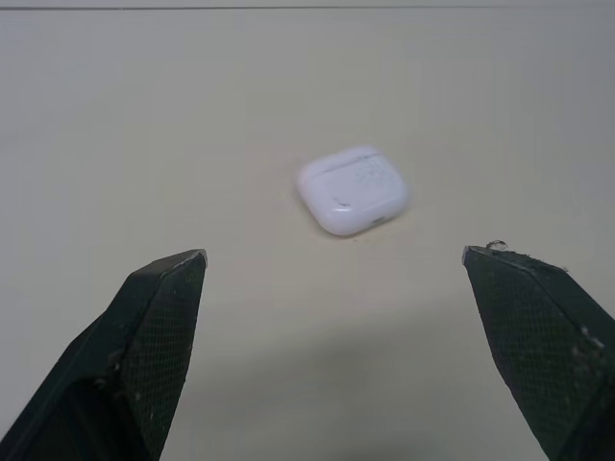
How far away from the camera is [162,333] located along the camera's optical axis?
2.79 inches

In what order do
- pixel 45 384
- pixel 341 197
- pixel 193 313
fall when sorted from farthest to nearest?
1. pixel 341 197
2. pixel 193 313
3. pixel 45 384

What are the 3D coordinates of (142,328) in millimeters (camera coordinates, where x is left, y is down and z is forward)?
(28, 17, 64)

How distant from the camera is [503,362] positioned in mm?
83

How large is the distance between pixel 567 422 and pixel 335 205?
127 millimetres

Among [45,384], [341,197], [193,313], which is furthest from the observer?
[341,197]

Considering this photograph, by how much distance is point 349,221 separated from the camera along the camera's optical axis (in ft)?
0.568

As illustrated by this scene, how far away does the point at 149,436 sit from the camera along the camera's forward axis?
6.4cm

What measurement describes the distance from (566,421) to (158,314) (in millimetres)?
74

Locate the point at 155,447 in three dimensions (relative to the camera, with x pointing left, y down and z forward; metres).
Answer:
(0.027, 0.038, 0.066)

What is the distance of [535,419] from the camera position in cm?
7.1

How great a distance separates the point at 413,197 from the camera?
0.634 feet

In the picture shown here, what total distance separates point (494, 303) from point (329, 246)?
0.304 feet

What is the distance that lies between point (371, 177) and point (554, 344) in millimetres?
134

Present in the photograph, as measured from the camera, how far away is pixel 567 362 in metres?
0.063

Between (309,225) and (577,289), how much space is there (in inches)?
4.79

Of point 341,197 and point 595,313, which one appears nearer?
point 595,313

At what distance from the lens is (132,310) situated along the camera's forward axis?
0.065 meters

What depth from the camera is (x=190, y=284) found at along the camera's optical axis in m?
0.087

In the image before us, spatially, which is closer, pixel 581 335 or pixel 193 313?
pixel 581 335

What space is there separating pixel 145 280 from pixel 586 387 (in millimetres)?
78

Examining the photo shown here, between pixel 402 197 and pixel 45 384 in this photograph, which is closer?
pixel 45 384

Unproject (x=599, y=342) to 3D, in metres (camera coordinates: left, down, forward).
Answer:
(-0.045, 0.017, 0.058)
